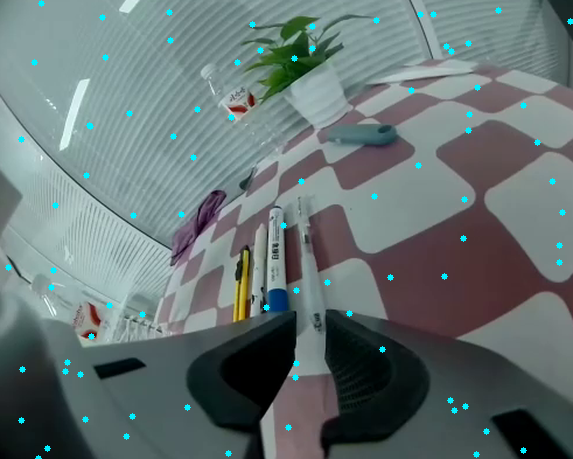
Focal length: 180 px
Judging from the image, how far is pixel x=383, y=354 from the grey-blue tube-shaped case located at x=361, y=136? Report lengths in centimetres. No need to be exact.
about 21 cm
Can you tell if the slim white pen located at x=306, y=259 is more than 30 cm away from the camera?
nope
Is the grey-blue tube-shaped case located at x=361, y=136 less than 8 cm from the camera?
nope
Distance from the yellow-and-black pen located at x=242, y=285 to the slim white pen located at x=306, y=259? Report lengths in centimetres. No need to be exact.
about 8 cm
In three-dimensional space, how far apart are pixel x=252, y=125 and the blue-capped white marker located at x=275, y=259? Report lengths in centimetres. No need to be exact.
about 29 cm
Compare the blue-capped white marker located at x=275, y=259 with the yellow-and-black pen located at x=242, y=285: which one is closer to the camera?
the blue-capped white marker
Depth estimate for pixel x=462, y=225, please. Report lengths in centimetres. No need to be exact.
about 8 cm
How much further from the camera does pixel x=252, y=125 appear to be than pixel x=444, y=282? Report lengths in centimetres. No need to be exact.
about 25 cm
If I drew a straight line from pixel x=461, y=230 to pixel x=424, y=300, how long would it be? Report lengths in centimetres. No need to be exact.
about 5 cm
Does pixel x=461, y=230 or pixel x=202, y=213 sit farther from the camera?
pixel x=202, y=213
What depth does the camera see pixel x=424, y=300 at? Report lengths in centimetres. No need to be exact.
about 7 cm
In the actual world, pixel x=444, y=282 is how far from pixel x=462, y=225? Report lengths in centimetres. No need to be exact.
about 4 cm
